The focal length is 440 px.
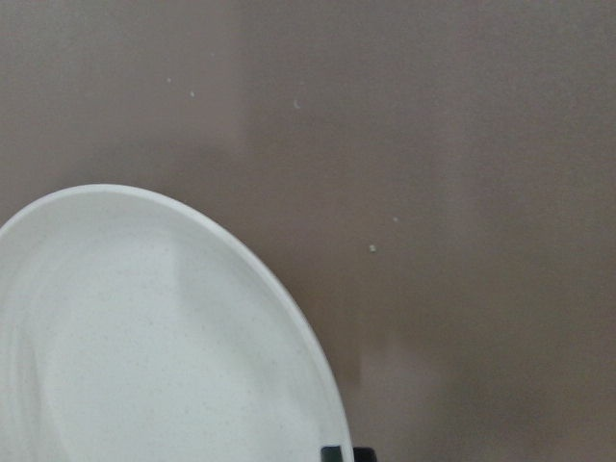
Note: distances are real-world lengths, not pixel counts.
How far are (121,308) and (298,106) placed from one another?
12.9 centimetres

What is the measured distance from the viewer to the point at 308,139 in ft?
0.628

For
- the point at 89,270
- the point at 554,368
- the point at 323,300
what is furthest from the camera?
the point at 89,270

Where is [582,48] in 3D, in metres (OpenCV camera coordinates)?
(0.095, -0.063, 0.154)

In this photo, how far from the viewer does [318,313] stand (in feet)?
0.648

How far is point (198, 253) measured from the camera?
0.659 ft

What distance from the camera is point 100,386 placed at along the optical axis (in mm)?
228

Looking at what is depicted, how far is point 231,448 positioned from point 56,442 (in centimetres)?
10.8

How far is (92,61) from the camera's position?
8.89 inches

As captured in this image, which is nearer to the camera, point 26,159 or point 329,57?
point 329,57

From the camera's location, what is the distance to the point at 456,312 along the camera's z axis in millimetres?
178

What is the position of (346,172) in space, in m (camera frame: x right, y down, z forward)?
(0.016, -0.024, 0.187)

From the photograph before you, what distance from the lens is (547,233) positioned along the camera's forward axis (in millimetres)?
164

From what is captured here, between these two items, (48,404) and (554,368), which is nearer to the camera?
(554,368)

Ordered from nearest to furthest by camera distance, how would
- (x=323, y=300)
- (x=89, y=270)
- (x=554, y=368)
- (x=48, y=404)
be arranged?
(x=554, y=368), (x=323, y=300), (x=89, y=270), (x=48, y=404)

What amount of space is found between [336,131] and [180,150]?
3.07 inches

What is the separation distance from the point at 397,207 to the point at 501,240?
41mm

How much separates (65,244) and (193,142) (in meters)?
0.080

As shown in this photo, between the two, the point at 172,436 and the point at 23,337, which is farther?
the point at 23,337

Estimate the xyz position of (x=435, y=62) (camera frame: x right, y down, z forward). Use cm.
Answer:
(4.9, -6.4, 17.1)

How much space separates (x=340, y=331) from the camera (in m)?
0.195

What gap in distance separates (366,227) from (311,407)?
0.079 metres

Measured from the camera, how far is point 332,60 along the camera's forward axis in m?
0.184
